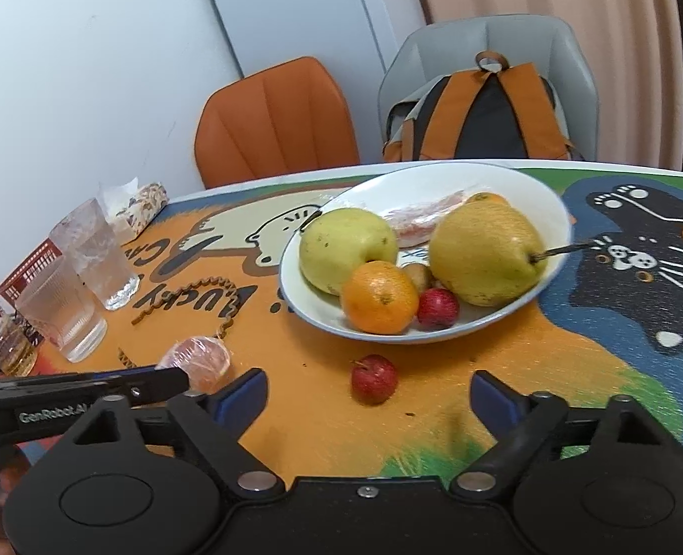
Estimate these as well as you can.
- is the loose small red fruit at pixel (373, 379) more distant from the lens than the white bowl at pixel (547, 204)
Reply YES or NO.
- NO
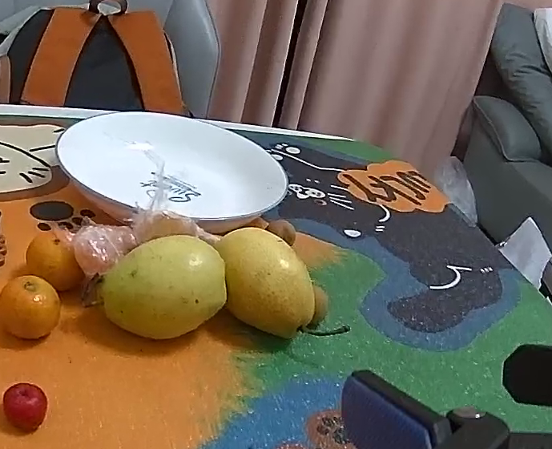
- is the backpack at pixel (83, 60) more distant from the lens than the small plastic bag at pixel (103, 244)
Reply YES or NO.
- YES
